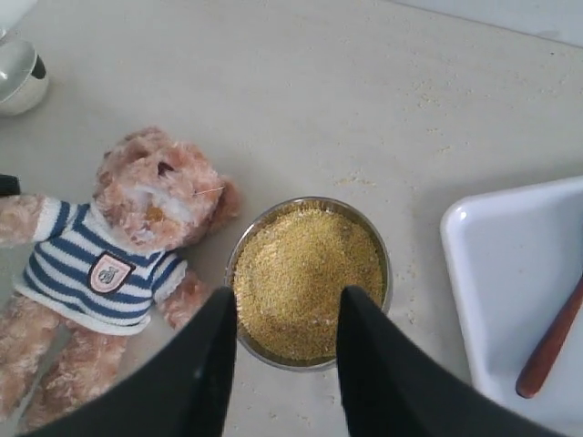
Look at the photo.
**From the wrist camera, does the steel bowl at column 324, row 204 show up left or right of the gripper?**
Right.

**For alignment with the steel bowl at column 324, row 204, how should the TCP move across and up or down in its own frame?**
Right by 3.4 cm, then down by 6.7 cm.

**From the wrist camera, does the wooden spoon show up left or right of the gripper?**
Right.

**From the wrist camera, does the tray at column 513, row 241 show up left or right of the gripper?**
Right.

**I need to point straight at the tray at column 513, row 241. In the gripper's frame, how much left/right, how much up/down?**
Right by 18.9 cm, then down by 9.3 cm.

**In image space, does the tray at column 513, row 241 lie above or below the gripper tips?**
Above.

